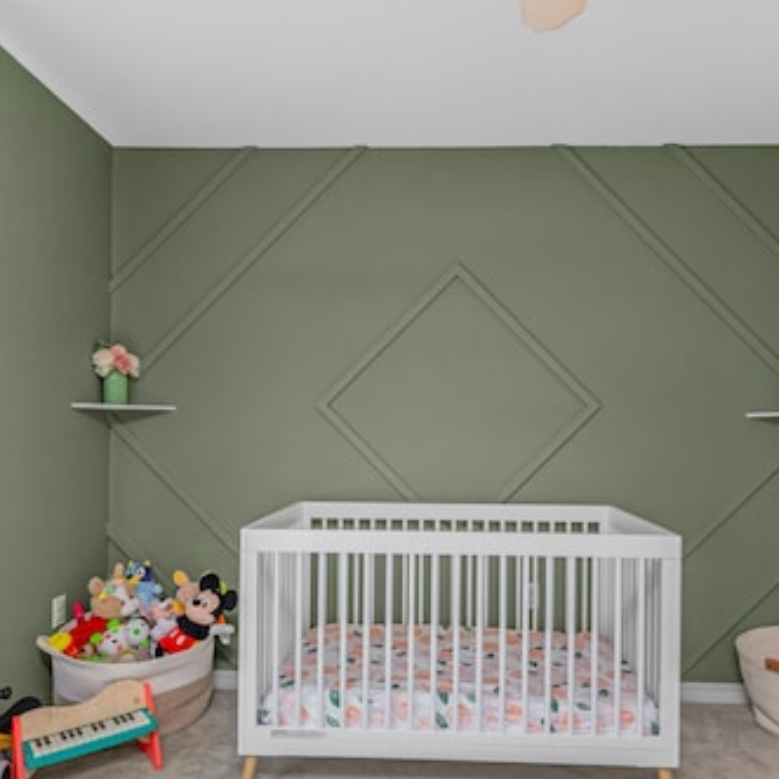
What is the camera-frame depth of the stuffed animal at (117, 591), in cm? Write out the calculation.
Opposite edges: (118, 562), (117, 618)
Real span across the line of sight ≈ 21.4 cm
Span in the image = √((118 − 117)² + (618 − 562)²) = 56 px
Focal length ≈ 670 px
Depth = focal length × real span / span in the image = 670 × 21.4 / 56 = 256.0 cm
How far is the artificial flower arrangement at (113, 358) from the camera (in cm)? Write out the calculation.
Opposite edges: (91, 361), (140, 361)
Real span across the line of sight ≈ 20.1 cm
Span in the image = 140 − 91 = 49 px
Depth = focal length × real span / span in the image = 670 × 20.1 / 49 = 274.8 cm
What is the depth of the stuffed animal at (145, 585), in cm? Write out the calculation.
Opposite edges: (131, 561), (154, 605)
Real span across the line of sight ≈ 20.1 cm
Span in the image = √((154 − 131)² + (605 − 561)²) = 50 px
Depth = focal length × real span / span in the image = 670 × 20.1 / 50 = 269.3 cm
